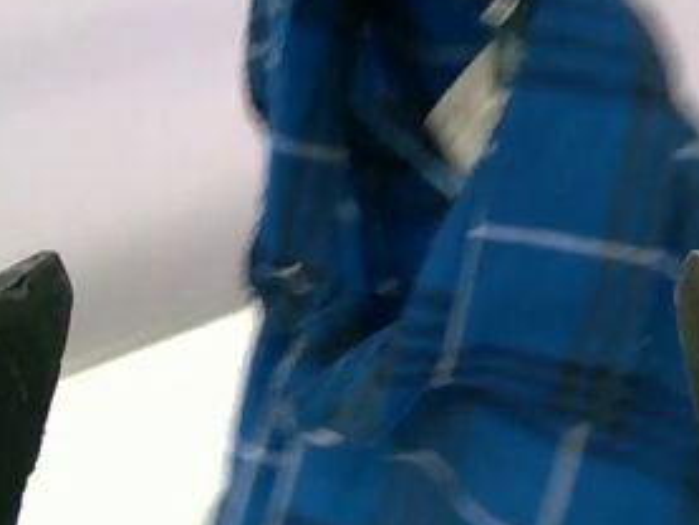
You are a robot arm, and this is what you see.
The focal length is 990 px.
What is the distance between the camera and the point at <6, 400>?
12.9 centimeters
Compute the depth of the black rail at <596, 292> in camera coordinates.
not in this picture
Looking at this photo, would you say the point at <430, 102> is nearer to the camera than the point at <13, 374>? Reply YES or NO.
NO
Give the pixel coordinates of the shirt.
<470, 508>
